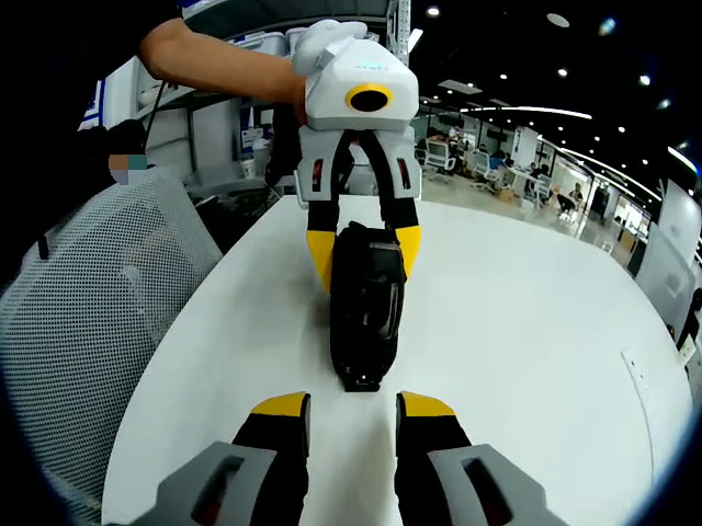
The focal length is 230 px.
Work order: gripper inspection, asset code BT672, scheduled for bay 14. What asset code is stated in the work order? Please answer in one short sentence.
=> The asset code stated is BT672.
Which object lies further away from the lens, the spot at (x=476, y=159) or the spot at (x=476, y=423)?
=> The spot at (x=476, y=159) lies farther out.
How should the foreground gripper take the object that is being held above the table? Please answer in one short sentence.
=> It should close its jaws gently around the free lower end of the black object before the other gripper lets go.
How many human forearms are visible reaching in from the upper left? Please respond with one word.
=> One
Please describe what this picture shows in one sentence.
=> A person's arm extends over a white table with a white hand-held gripper whose yellow and black fingers hold a dark object, while a second pair of jaws waits in the foreground of a large office.
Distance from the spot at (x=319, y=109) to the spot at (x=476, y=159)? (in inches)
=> I get 188.7 inches.
